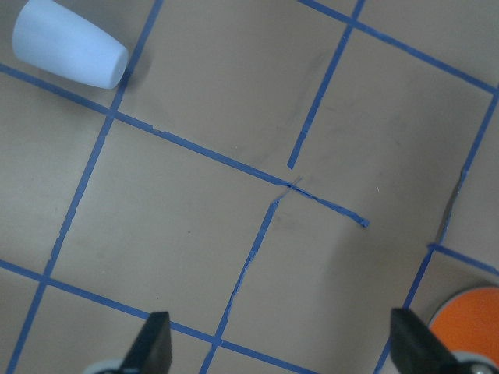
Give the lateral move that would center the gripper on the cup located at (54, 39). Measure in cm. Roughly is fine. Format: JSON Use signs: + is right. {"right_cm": -23}
